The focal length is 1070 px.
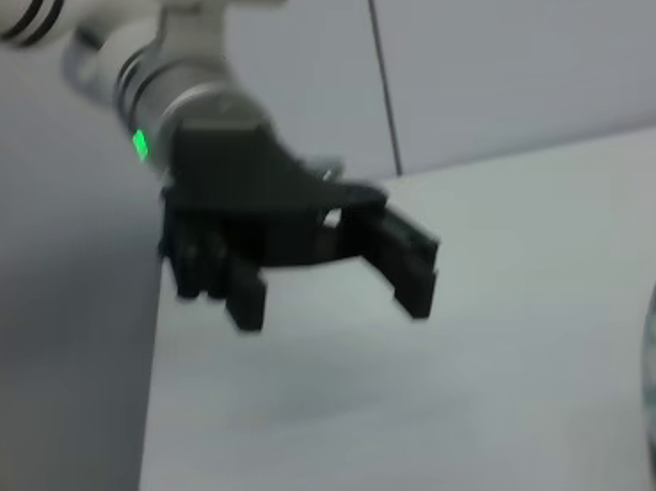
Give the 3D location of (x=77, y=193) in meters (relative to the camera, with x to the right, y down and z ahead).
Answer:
(-0.203, -0.042, 0.892)

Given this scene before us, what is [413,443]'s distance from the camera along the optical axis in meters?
0.532

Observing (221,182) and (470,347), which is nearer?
(221,182)

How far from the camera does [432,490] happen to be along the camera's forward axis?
49.4 centimetres

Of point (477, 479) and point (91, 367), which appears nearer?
point (477, 479)

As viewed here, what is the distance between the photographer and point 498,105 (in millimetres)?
905

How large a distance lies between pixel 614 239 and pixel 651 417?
37.7cm

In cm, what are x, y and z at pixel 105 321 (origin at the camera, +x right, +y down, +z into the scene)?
(-19.0, 6.5, 93.8)

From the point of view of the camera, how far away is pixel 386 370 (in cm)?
60.6

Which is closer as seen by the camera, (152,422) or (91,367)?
(152,422)

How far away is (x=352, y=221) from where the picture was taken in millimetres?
468

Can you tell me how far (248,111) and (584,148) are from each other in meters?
0.476

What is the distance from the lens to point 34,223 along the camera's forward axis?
0.897 m

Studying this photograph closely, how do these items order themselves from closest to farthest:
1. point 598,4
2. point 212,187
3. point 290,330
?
point 212,187
point 290,330
point 598,4

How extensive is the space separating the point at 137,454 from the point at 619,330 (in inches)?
21.14

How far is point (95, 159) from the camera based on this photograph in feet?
2.893

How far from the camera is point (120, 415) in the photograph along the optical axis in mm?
976

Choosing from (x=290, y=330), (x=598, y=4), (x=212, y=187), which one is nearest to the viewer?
(x=212, y=187)

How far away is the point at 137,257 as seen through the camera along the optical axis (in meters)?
0.918

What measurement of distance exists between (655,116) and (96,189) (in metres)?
0.477

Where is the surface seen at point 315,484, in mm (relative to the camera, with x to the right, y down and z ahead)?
(-6, 114, 515)

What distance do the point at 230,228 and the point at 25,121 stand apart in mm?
464

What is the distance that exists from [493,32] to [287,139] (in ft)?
0.627
